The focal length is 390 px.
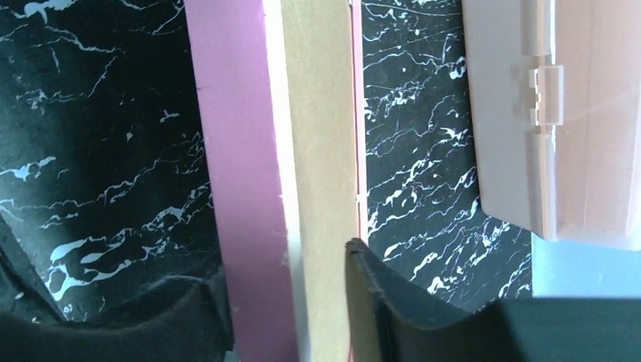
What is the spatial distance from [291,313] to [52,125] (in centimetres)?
25.3

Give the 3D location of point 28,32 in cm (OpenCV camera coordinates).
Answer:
(-19.3, -9.8, 25.2)

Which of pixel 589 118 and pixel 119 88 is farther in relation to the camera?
pixel 589 118

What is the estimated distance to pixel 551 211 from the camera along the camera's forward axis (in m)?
0.508

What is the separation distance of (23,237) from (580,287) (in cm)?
87.3

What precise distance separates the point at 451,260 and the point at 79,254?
0.502 meters

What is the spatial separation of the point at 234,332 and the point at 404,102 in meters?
0.413

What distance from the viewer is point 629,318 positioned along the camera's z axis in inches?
1.29

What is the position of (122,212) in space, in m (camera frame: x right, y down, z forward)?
(-0.158, 0.025, 0.303)

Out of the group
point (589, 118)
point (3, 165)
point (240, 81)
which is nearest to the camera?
point (240, 81)

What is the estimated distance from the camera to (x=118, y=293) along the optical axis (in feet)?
1.018

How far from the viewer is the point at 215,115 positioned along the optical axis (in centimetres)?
9.5

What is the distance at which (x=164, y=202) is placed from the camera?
12.66 inches

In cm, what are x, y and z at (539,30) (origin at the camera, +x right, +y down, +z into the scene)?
(23.8, -16.4, 42.7)

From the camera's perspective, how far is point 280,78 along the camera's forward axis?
9.5cm

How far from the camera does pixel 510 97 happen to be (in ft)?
1.596

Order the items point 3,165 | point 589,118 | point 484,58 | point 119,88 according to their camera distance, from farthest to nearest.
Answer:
point 484,58 > point 589,118 > point 119,88 > point 3,165

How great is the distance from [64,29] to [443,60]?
418 mm

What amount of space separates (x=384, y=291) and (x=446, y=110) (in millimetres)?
484

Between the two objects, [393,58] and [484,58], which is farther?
[484,58]

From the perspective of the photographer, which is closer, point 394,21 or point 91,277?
point 91,277

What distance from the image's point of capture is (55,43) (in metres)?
0.262

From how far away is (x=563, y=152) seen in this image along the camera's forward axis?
1.535ft
